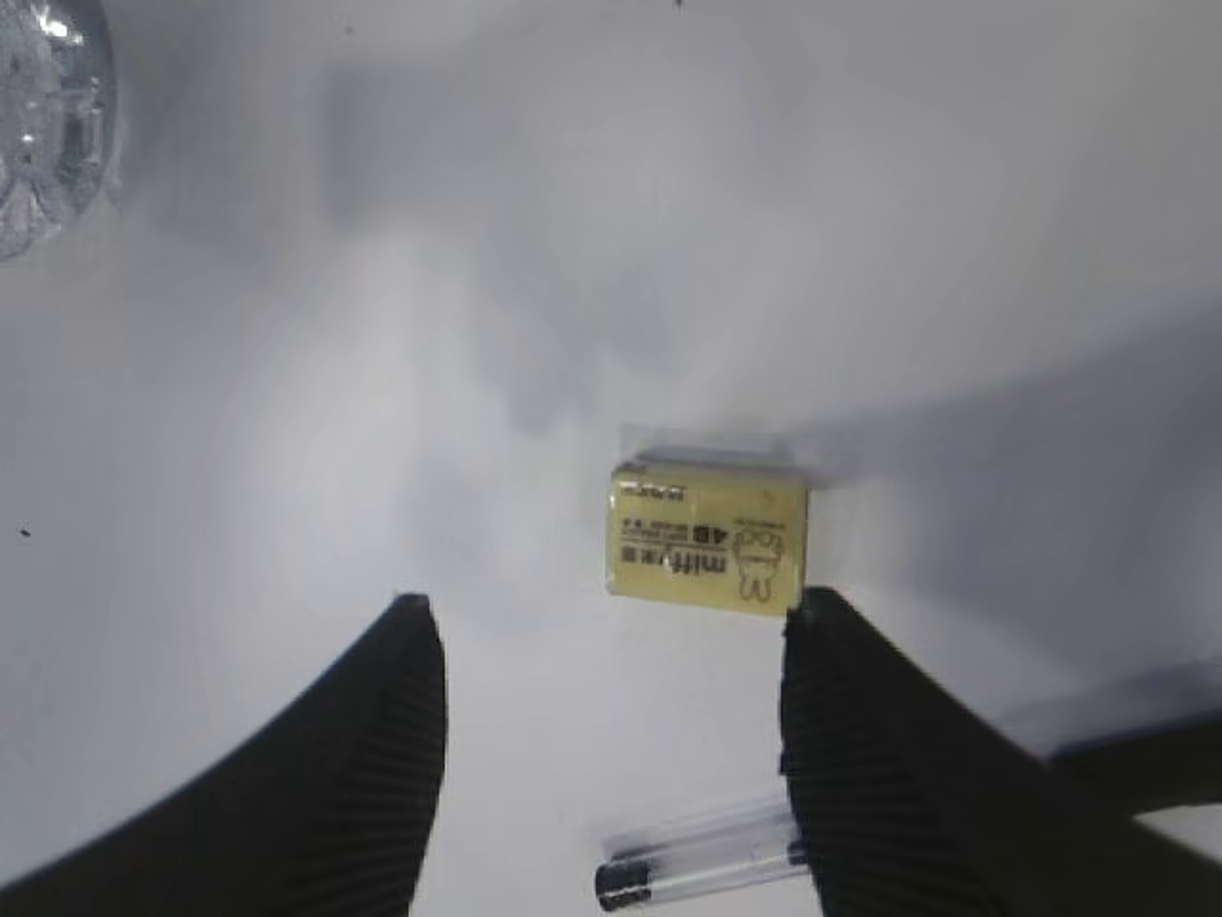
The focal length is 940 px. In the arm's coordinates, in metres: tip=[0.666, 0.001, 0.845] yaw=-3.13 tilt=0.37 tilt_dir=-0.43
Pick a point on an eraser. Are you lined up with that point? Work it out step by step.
Eraser: at (707, 537)
Going straight down, the gripper lands at: (645, 561)
Gap right in the image: about 0.009 m
Gap up in the image: about 0.005 m
Image right, in the arm's axes = (cos(yaw), sin(yaw)) = (cos(-3.13), sin(-3.13)) = (-1.000, -0.012)
Image up, in the arm's axes = (-sin(yaw), cos(yaw)) = (0.012, -1.000)
Move = gap right * image right + gap up * image up = 0.009 * (-1.000, -0.012) + 0.005 * (0.012, -1.000) = (-0.009, -0.005) m
Target = tip + move = (0.666, 0.001) + (-0.009, -0.005) = (0.657, -0.004) m
Distance to move = sqrt((-0.009)^2 + (-0.005)^2) = 0.010 m
Lined up (within 0.02 m)? 0.010 < 0.02, so yes
